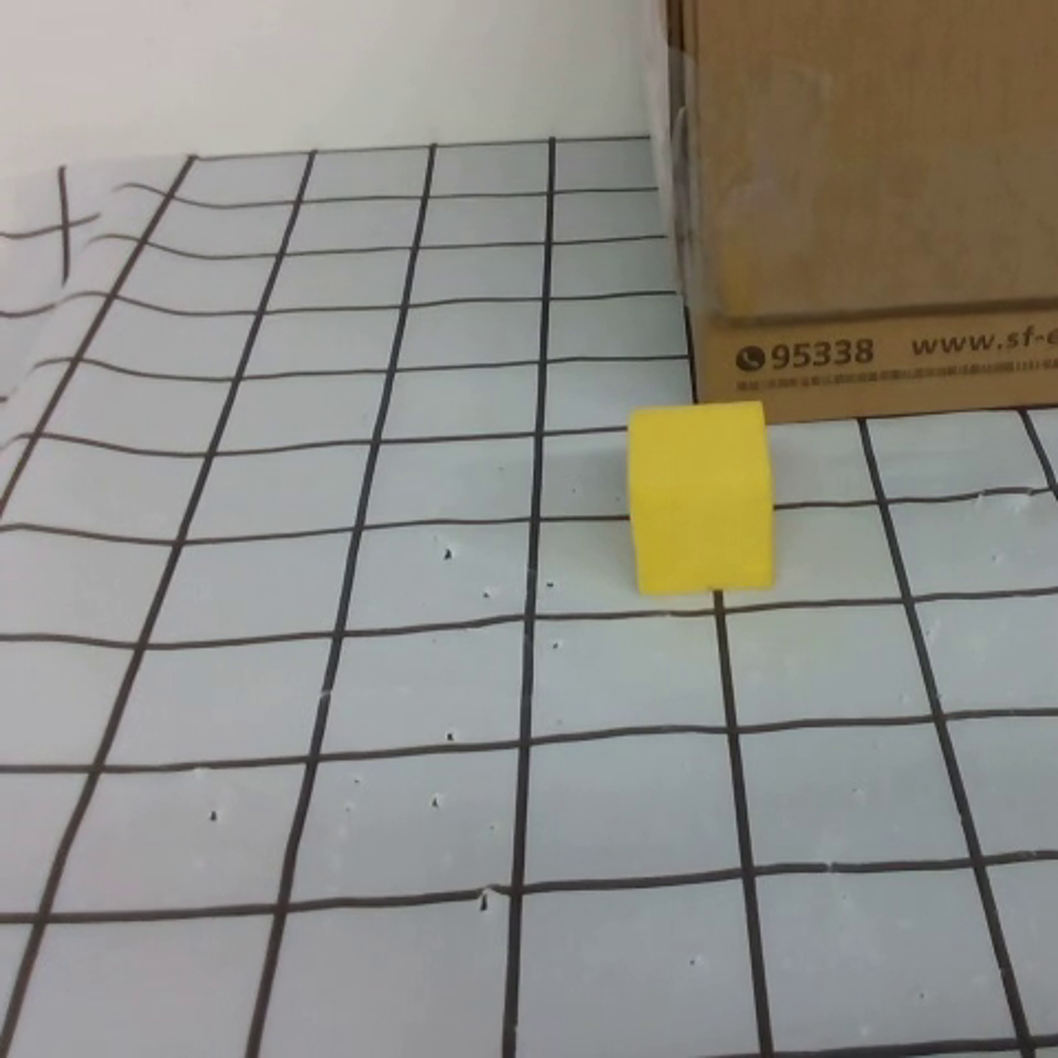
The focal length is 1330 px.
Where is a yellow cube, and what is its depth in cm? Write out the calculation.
Position in the image: (702, 497)
Edges: (695, 404), (706, 589)
Size in pixels = sqrt((706 - 695)^2 + (589 - 404)^2) = 185 px
Actual size: about 4.9 cm
Depth = focal length * actual size / size in pixels = 1330 * 4.9 / 185 = 35.2 cm
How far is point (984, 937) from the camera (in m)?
0.272
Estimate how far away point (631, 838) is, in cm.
29.2
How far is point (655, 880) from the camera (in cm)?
28.4
